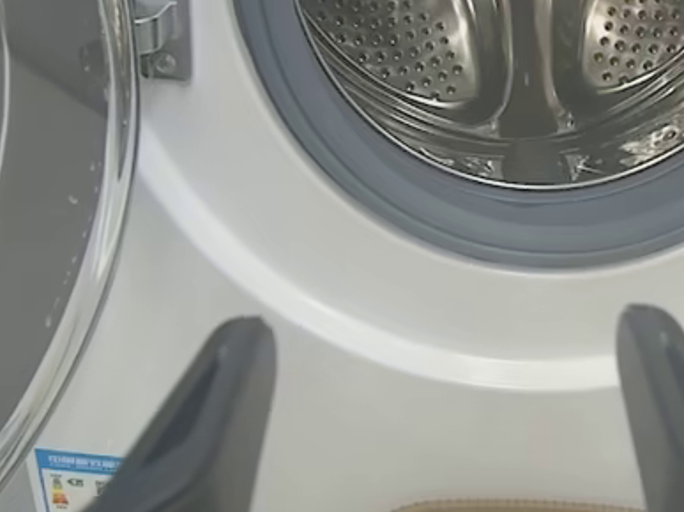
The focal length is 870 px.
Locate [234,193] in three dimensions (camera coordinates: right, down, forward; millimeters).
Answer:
(-57, -34, 481)

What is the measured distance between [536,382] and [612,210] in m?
0.115

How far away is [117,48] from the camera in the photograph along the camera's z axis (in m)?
0.265

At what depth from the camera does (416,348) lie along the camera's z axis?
52.5 centimetres

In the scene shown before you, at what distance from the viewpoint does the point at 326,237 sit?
49.4 cm

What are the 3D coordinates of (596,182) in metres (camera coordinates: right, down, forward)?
(0.150, -0.042, 0.498)

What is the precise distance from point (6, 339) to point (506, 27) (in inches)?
22.10

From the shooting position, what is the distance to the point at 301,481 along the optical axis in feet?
1.892

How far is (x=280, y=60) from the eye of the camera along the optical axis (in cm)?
43.3

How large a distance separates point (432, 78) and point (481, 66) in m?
0.047

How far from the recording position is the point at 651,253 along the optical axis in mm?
485

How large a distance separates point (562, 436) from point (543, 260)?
122mm

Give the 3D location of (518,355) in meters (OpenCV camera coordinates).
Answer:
(0.107, 0.061, 0.526)

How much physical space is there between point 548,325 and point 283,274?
0.523 ft

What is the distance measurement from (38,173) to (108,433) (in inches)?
11.55

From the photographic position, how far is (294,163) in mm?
469

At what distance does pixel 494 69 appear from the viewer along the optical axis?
772 mm

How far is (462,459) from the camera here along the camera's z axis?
55.7 centimetres
